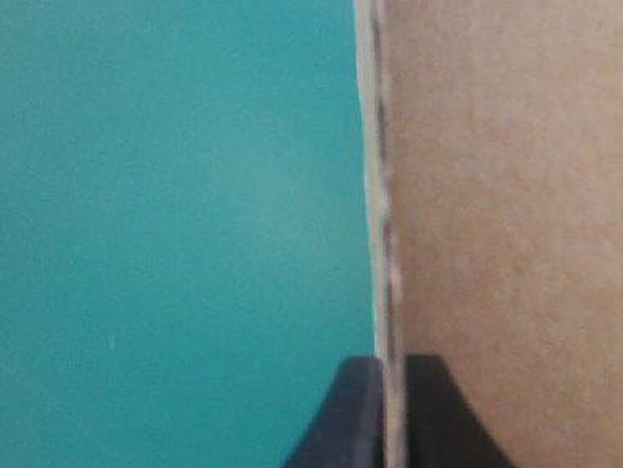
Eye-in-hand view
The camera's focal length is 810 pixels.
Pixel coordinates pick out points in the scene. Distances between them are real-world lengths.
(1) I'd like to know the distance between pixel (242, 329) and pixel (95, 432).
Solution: 0.100 m.
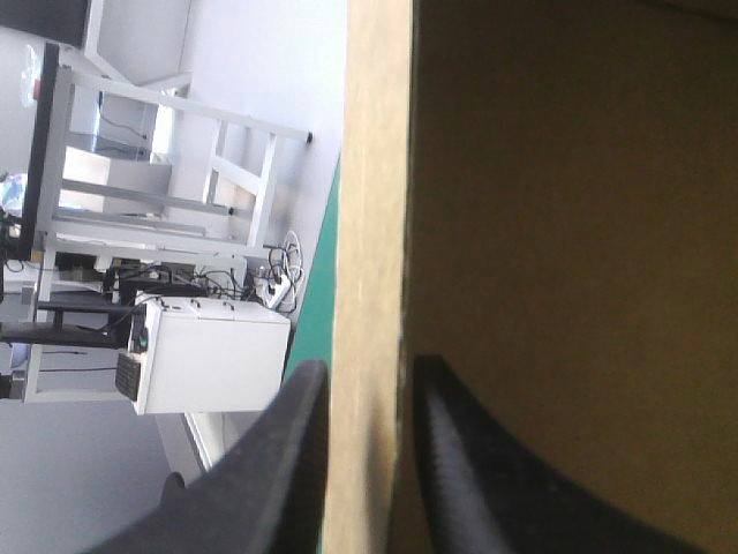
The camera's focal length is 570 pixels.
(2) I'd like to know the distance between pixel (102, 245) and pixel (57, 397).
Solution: 0.692 m.
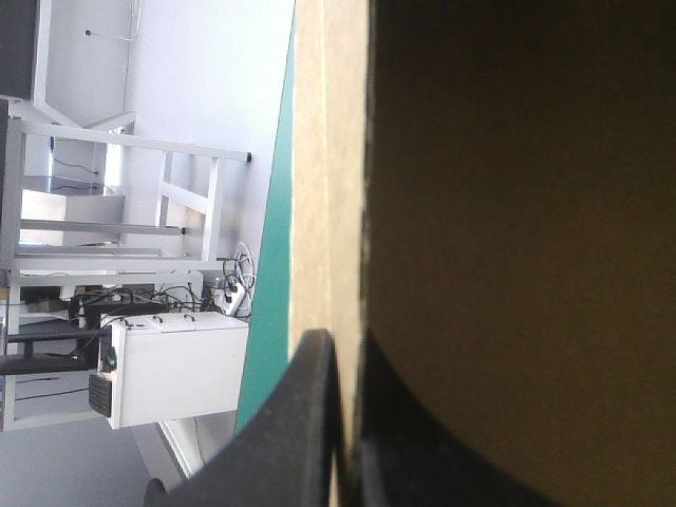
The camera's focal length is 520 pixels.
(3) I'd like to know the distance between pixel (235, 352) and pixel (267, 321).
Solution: 1.856 m.
